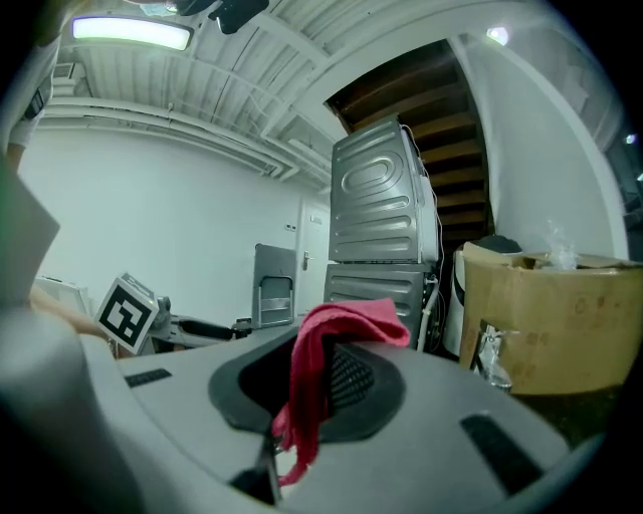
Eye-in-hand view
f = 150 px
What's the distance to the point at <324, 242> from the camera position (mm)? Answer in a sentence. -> Looking through the camera, the point at <324, 242> is about 3013 mm away.
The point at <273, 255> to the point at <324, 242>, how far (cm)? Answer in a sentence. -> The direct distance between the point at <273, 255> and the point at <324, 242> works out to 124.2 cm.
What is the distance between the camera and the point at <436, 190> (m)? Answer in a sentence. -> The point at <436, 190> sits 1.400 m from the camera.
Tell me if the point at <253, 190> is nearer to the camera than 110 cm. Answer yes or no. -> no
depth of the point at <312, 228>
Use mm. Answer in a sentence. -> Looking through the camera, the point at <312, 228> is about 2840 mm away.
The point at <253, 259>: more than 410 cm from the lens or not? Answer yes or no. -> no
